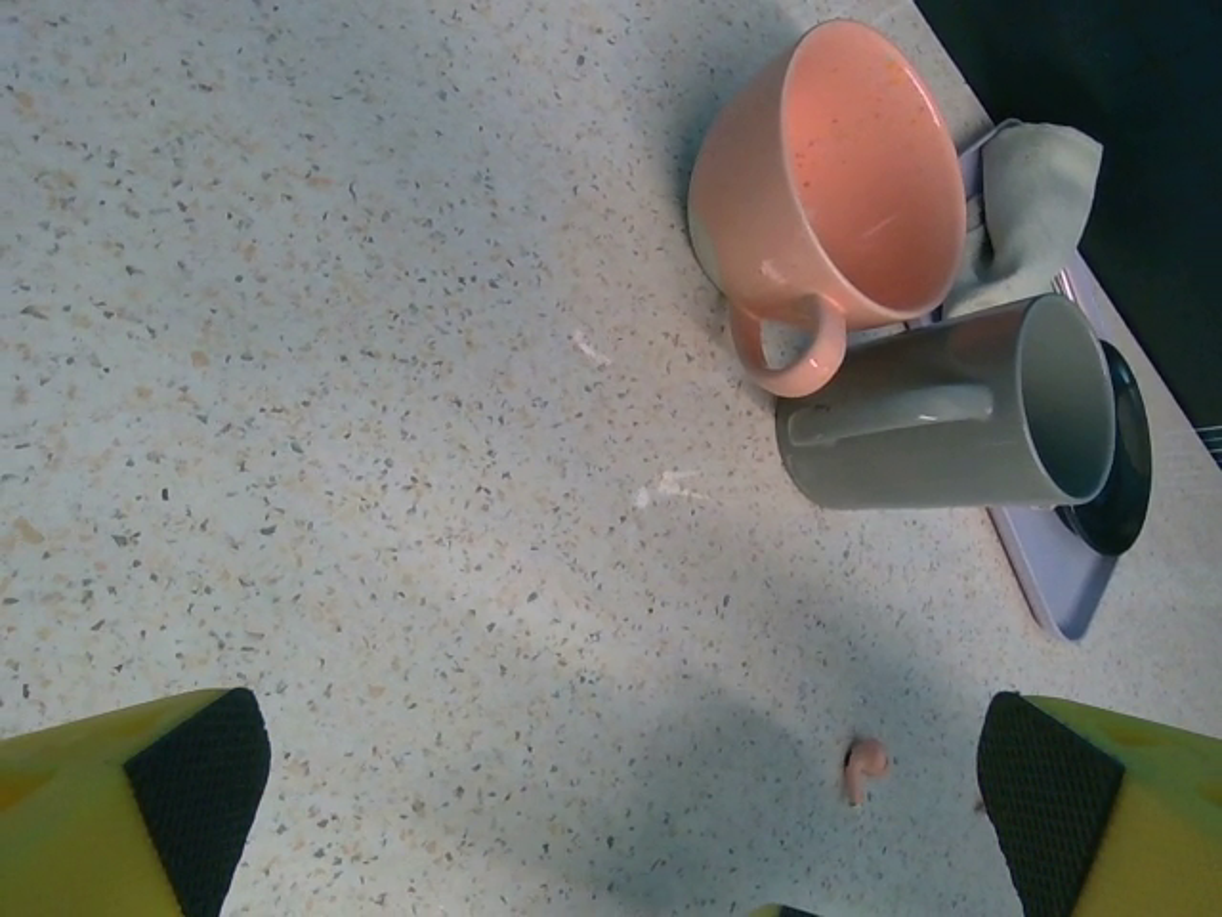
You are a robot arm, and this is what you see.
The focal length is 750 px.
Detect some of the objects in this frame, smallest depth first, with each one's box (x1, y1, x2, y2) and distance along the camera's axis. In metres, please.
1. gray mug: [777, 294, 1115, 508]; 0.258 m
2. pink mug: [687, 21, 966, 397]; 0.340 m
3. small pink object: [844, 739, 890, 808]; 0.351 m
4. gray cloth: [945, 124, 1102, 317]; 0.437 m
5. lavender plastic tray: [960, 120, 1117, 642]; 0.494 m
6. black round lid: [1056, 342, 1151, 556]; 0.520 m

